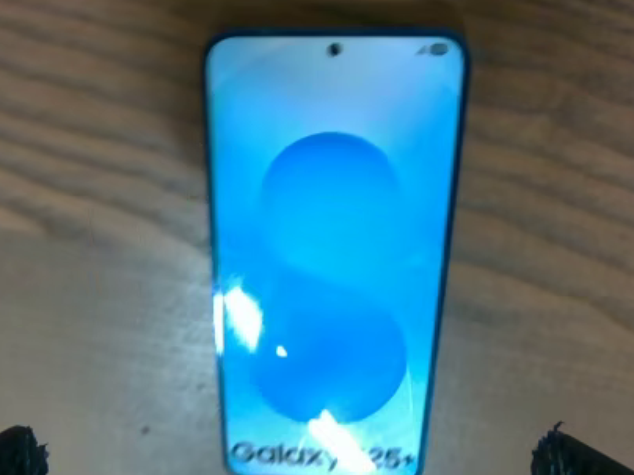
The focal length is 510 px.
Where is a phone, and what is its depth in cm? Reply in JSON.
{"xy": [338, 104], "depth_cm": 14.7}
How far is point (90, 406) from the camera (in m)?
0.20
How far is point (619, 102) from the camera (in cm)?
15.2
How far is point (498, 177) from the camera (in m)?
0.16
